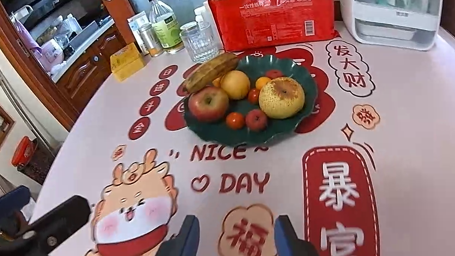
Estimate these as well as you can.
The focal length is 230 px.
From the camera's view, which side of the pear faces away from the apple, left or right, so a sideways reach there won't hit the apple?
Right.
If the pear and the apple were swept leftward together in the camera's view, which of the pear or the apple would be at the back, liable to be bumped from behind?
The pear.
